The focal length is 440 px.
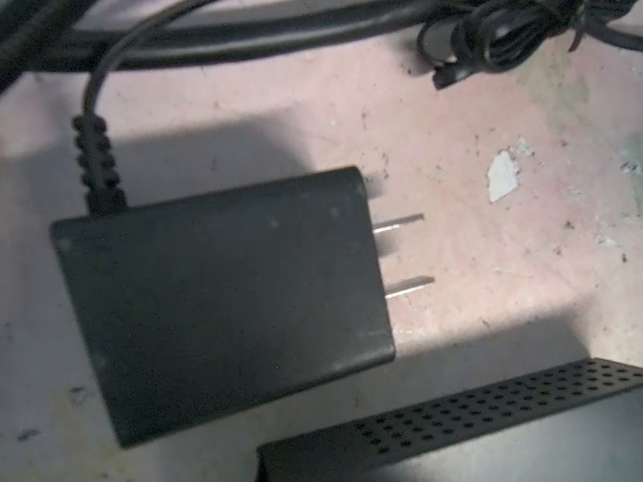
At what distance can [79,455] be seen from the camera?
92 mm

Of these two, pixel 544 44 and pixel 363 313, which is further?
pixel 544 44

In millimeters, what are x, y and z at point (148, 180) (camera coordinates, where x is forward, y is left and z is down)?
(98, 35, -11)

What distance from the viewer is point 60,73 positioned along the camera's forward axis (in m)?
0.093

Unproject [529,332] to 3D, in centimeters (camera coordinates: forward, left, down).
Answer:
(12.0, -6.0, 2.5)

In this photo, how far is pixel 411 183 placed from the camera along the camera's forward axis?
0.112 metres

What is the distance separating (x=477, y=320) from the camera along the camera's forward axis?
116mm

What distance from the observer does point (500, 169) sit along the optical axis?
0.119 metres

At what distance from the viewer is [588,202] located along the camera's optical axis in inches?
4.96

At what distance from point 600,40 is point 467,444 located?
109 millimetres

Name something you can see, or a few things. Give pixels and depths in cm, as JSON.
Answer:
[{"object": "switch", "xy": [540, 462], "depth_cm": 8.6}]

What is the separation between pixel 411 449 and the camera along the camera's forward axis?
8.3 centimetres

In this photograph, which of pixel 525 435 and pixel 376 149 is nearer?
pixel 525 435

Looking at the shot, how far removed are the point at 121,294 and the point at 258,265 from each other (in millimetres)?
22

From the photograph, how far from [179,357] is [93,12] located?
0.066 metres

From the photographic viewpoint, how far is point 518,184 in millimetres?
120

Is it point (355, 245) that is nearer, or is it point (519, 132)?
point (355, 245)

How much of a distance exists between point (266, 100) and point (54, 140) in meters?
0.042
